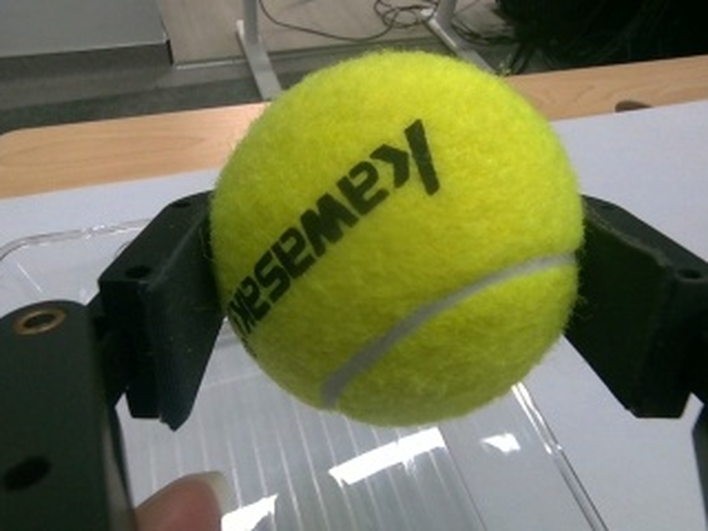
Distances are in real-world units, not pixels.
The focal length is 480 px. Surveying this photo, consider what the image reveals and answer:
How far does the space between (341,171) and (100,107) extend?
5.443ft

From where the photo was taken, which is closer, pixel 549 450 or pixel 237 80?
pixel 549 450

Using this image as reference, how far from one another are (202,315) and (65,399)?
0.118ft

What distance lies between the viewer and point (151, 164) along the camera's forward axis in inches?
13.51

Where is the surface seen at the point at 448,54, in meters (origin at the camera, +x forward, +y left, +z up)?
(1.909, -0.375, 0.843)

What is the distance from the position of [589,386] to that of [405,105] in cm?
21.6

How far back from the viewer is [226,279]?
0.091 metres

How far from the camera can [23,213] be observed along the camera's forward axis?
278mm

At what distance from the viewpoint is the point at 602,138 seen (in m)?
0.383

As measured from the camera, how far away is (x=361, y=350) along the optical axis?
7.9 centimetres

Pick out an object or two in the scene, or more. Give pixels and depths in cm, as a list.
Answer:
- ball (397,233): 7.3 cm

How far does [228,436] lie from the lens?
0.205 meters

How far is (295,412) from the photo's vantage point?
215 mm

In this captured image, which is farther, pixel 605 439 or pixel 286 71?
pixel 286 71

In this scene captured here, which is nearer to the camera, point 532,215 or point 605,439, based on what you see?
point 532,215

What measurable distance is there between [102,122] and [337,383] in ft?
1.194

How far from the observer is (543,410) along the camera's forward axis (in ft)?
0.748

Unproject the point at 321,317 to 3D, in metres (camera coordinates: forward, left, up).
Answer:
(0.079, 0.005, -0.009)
